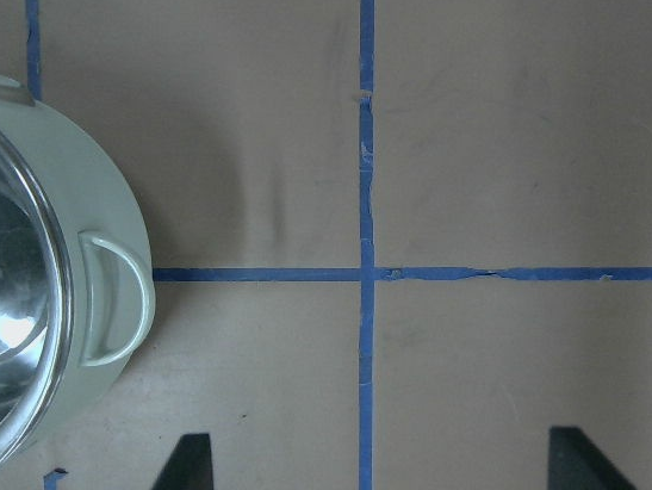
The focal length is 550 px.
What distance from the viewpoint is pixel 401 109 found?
39.9 centimetres

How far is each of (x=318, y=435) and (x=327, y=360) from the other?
0.059m

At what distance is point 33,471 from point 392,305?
0.307 meters

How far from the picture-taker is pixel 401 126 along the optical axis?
40.0cm

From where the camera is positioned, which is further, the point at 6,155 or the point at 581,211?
the point at 581,211

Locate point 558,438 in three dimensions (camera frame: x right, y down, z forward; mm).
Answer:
(58, 48, 138)

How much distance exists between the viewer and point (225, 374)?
1.383 feet

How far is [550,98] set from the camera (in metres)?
0.395

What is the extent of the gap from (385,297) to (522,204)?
121mm

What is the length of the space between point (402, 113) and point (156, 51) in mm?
183

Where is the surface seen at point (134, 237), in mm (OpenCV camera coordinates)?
(-122, -5, 354)

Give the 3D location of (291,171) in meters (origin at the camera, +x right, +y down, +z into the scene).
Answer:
(-0.025, -0.054, 0.406)

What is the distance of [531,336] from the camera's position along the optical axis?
1.350 feet

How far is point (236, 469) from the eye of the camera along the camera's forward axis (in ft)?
1.406

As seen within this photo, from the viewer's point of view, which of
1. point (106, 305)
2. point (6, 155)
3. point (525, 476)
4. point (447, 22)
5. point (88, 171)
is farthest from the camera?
point (525, 476)

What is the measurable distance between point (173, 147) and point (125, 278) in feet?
0.402

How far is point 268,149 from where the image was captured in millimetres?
405

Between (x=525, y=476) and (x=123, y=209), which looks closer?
(x=123, y=209)

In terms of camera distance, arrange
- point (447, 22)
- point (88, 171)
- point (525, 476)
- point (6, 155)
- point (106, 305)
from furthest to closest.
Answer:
point (525, 476)
point (447, 22)
point (88, 171)
point (106, 305)
point (6, 155)

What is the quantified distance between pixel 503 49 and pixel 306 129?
0.151m

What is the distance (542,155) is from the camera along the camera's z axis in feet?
1.309

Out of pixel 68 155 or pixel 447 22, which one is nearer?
pixel 68 155

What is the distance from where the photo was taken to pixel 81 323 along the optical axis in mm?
292
